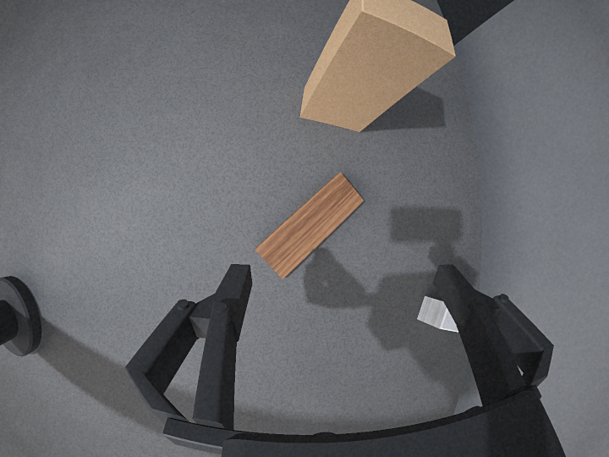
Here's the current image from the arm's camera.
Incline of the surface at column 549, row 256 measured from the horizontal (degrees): 90
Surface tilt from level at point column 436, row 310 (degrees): 90
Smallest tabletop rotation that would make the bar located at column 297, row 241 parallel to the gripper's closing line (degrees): 43
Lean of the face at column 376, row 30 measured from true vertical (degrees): 0
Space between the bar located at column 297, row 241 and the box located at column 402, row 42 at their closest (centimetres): 5.0
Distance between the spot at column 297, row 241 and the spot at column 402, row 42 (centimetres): 17.0
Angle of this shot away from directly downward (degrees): 14
